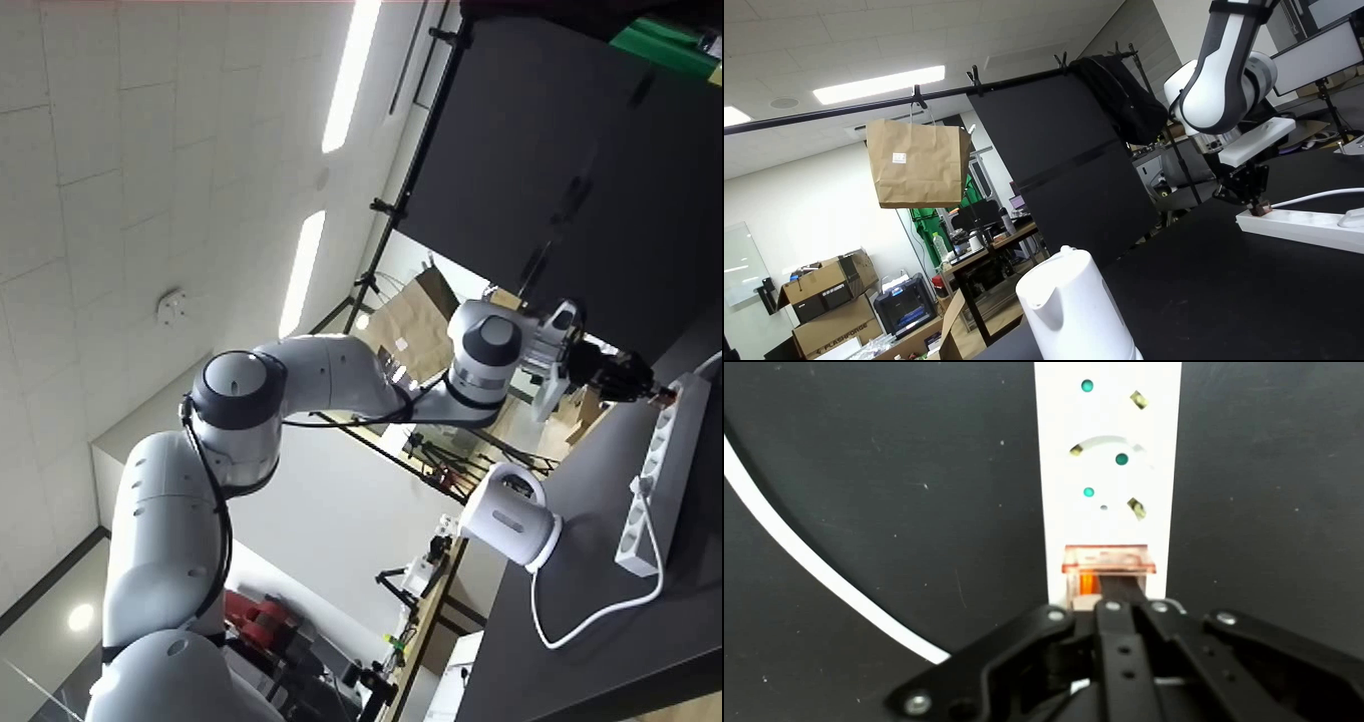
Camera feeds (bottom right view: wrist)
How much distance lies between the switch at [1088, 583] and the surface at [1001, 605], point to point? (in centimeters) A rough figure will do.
8
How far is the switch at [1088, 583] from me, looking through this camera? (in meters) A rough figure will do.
0.17
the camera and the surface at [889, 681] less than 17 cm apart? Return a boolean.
false
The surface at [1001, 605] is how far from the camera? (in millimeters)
227
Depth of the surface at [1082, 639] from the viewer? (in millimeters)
121
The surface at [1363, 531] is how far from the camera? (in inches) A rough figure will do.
7
